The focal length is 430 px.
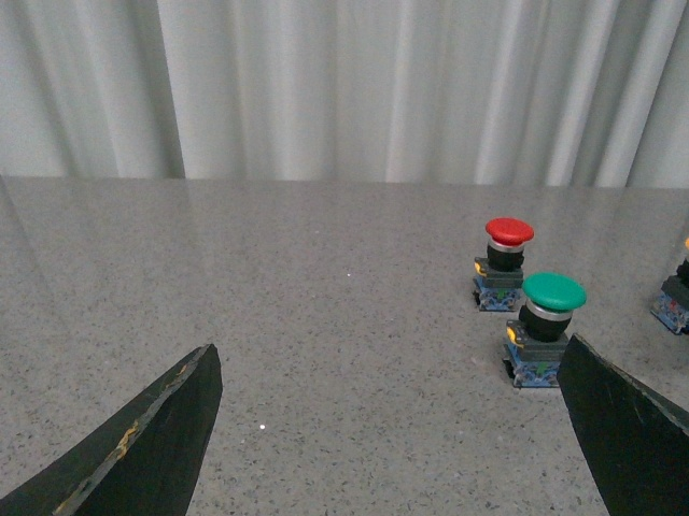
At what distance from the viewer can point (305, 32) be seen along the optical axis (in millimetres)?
576

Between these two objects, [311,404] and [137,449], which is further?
[311,404]

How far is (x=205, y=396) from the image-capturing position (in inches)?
3.51

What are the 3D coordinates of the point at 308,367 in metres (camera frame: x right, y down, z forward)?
(-0.026, 0.075, 0.313)

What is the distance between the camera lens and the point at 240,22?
584 mm

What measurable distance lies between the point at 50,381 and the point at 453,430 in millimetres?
278

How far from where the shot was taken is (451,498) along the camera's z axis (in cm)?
22.7

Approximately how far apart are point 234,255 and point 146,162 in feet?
1.042

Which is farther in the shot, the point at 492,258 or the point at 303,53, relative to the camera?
the point at 303,53

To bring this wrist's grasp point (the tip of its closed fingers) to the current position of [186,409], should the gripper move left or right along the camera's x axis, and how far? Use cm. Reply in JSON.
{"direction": "left", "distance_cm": 4.0}

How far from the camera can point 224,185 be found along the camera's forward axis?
0.663m

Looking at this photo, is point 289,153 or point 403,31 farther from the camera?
point 289,153

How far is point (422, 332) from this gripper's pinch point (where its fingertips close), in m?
0.256

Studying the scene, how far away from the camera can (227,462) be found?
0.244 m

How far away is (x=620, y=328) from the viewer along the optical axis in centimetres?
35.7

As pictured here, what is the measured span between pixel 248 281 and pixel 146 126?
38.2 centimetres

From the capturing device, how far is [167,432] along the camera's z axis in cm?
7.5

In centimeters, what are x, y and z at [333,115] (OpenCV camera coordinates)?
(-1.7, -22.3, 64.3)

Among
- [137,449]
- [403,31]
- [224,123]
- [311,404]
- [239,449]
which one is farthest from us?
[224,123]

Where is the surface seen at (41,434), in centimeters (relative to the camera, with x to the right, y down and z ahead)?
(-18.5, 10.4, 26.0)

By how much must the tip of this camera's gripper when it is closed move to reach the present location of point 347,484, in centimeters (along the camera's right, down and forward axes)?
(-0.9, 10.1, 13.1)

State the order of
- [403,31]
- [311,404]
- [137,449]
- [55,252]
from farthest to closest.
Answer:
[403,31] → [55,252] → [311,404] → [137,449]

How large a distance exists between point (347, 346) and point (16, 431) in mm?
219

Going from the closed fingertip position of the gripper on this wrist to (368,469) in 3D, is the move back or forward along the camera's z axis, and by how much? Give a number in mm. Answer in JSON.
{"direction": "forward", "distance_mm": 139}

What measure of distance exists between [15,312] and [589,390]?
0.440m

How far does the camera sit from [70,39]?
0.590 m

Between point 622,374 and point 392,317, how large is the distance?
28.4 centimetres
